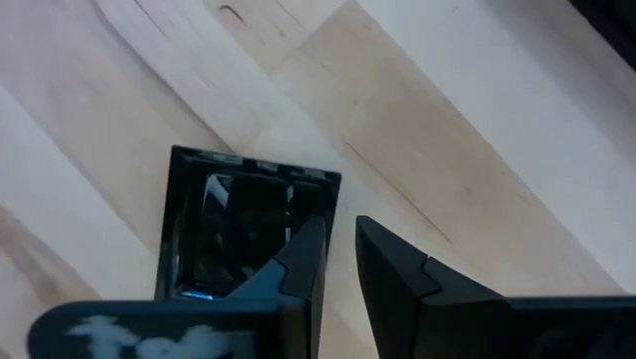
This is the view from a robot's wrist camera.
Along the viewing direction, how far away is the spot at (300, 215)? Approximately 124 mm
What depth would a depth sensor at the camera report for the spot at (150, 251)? Approximately 138 mm
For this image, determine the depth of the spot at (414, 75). Approximately 122 mm
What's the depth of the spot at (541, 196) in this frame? Approximately 120 mm
